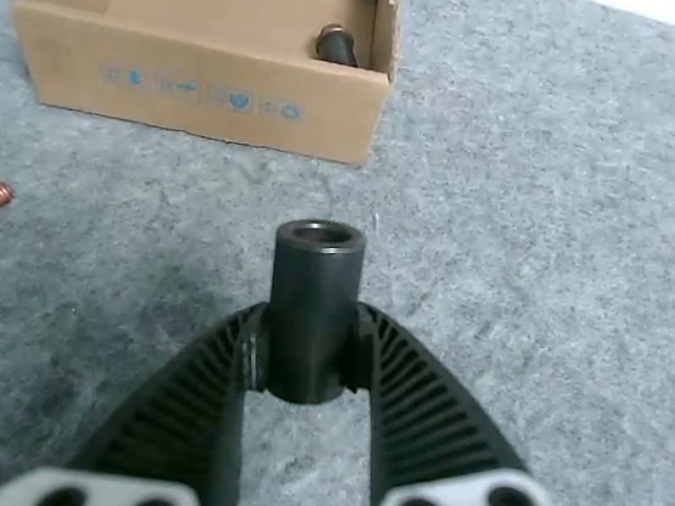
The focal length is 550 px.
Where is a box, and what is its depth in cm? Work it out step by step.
Pixel: (179, 82)
Endpoints: (21, 43), (398, 43)
Size in the image = 398 - 21 = 377 px
True size ≈ 15.5 cm
Depth = focal length × true size / size in the image = 550 × 15.5 / 377 = 22.6 cm
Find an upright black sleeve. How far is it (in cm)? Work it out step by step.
Pixel: (318, 288)
Endpoints: (301, 402), (323, 219)
Size in the image = √((323 - 301)² + (402 - 219)²) = 184 px
True size ≈ 4.2 cm
Depth = focal length × true size / size in the image = 550 × 4.2 / 184 = 12.6 cm
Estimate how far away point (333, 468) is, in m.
0.175
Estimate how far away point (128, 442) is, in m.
0.080
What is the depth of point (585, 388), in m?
0.208
